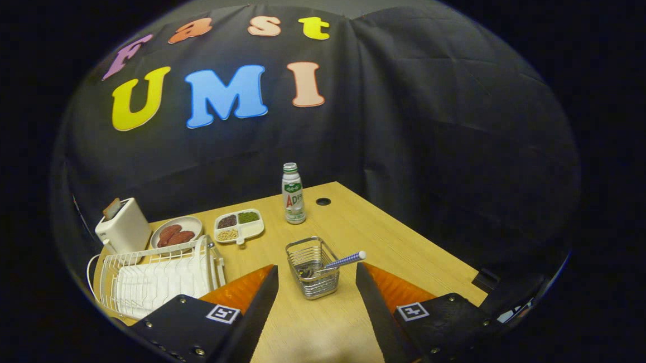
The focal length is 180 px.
the surface at (360,193) farther than the wooden table located at (403,250) by:
0.73 metres
the surface at (223,100)-the surface at (342,173) closer to camera:
The surface at (223,100)
the surface at (181,99) depth from viewpoint:
0.51 metres
depth to the surface at (255,144):
0.76 metres
the wooden table located at (403,250) / the surface at (188,111) distance:
0.92 metres
straight-line distance the surface at (255,144) to the surface at (223,100):
0.28 metres
